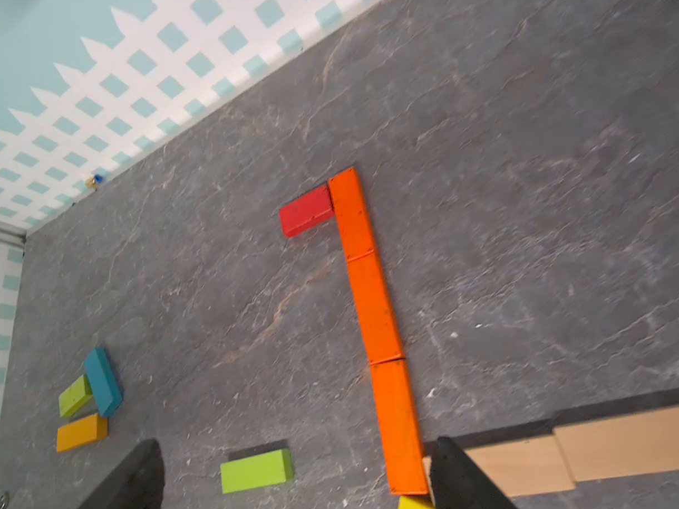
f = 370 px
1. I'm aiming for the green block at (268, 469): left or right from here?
Confirmed: left.
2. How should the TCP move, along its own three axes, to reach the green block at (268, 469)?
In the tool frame, the offset from the fingertips to the green block at (268, 469) is 3.0 centimetres left, 23.3 centimetres down and 16.6 centimetres forward.
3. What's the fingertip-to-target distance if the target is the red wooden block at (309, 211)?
approx 31.9 centimetres
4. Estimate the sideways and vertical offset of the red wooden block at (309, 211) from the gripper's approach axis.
Move the gripper 0.8 centimetres right and 5.1 centimetres down.
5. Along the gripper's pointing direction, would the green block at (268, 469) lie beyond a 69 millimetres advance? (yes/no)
Yes
